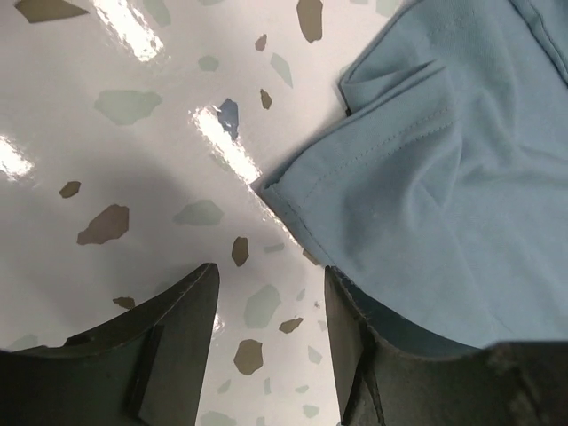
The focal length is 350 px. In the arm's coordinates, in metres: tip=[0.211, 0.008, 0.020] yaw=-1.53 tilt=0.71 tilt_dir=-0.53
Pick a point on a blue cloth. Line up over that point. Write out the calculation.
Blue cloth: pixel (432, 194)
Where the gripper would land: (258, 261)
Error right in the image ≈ 0.087 m
Error up in the image ≈ 0.028 m
Image right, in the arm's axes = (cos(yaw), sin(yaw)) = (cos(-1.53), sin(-1.53)) = (0.041, -0.999)
Image up, in the arm's axes = (-sin(yaw), cos(yaw)) = (0.999, 0.041)
Move = error right * image right + error up * image up = 0.087 * (0.041, -0.999) + 0.028 * (0.999, 0.041) = (0.032, -0.086) m
New position = tip + move = (0.211, 0.008) + (0.032, -0.086) = (0.243, -0.078) m
Distance to move = sqrt(0.032^2 + (-0.086)^2) = 0.092 m
Lined up before the move (within 0.02 m)? 0.092 >= 0.02, so no
